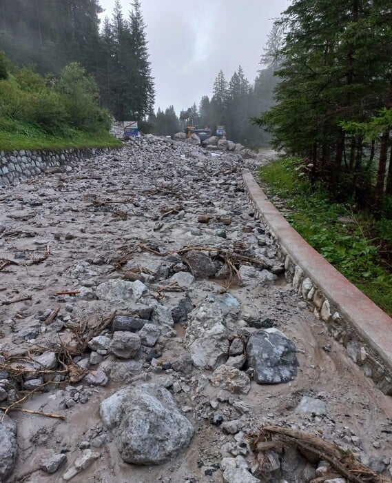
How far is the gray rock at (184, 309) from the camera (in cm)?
296.6
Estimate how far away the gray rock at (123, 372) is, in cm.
219.5
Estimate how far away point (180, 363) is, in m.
2.264
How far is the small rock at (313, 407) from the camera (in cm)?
192.8
